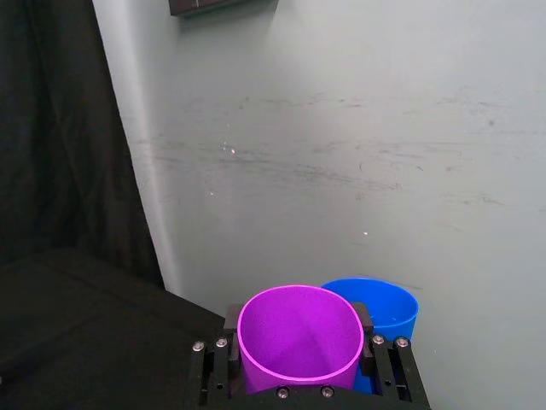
What is the distance between the camera and pixel (78, 71)?
76.6 centimeters
What is the depth value of pixel (205, 58)?
73.6 centimeters
For this image, determine the depth of pixel (501, 394).
58.3 centimeters
So which is further, pixel (478, 81) or pixel (103, 44)?
pixel (103, 44)
Please tell me the depth of pixel (78, 202) as seen from the camera.
83.0 centimeters
Give me the depth of pixel (309, 221).
70.6 centimeters
Based on this photo, what's the distance between pixel (78, 71) and pixel (501, 394)?
107.6 centimeters
